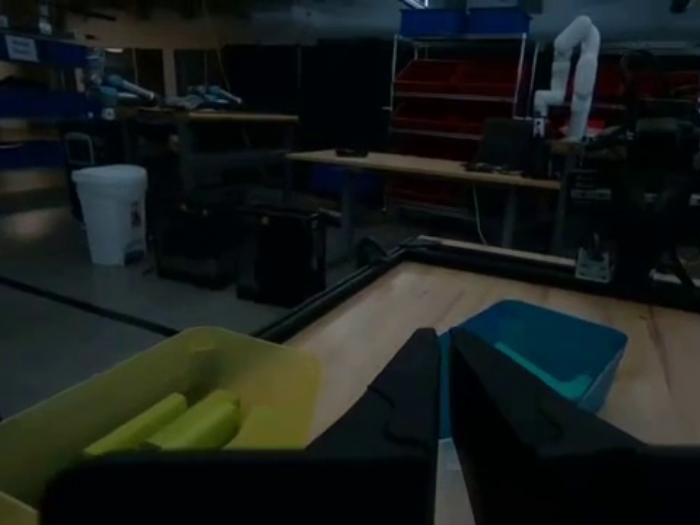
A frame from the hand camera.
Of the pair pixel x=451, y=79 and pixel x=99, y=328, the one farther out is pixel x=451, y=79.
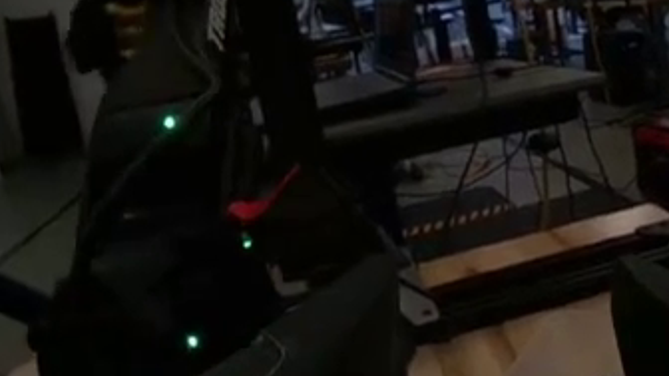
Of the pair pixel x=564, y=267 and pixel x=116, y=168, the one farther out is pixel x=564, y=267.
